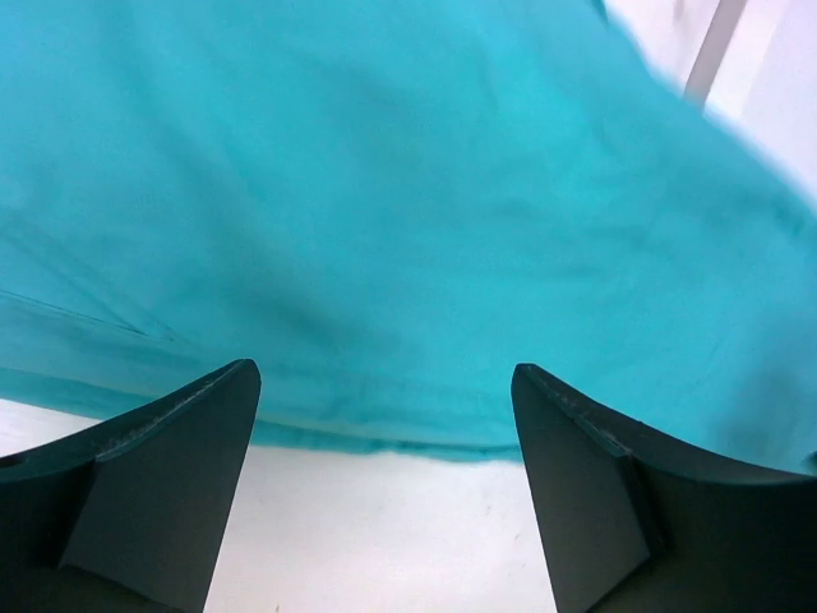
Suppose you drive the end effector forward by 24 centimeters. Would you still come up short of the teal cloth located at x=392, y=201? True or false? false
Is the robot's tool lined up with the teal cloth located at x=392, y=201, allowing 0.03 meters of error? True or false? true
